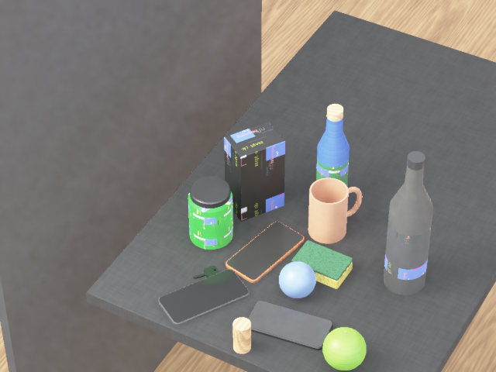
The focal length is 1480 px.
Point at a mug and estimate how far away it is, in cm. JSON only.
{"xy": [330, 209], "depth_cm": 272.0}
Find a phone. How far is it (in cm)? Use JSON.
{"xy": [203, 297], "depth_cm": 266.9}
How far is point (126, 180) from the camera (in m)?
3.12
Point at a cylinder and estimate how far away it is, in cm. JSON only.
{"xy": [242, 335], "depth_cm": 254.7}
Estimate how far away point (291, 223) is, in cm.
282.0
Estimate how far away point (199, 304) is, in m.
2.65
